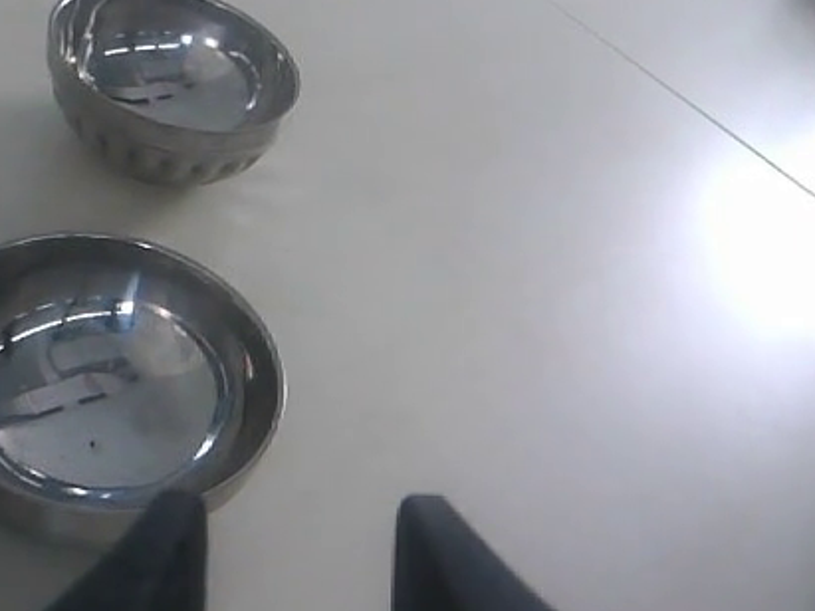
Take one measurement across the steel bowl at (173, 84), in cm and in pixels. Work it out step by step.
Real span ≈ 12.8 cm
Edge pixels: (50, 25), (272, 136)
Span in the image = √((272 − 50)² + (136 − 25)²) = 248 px
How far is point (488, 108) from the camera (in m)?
0.729
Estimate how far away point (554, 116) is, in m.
0.749
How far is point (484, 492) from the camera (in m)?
0.472
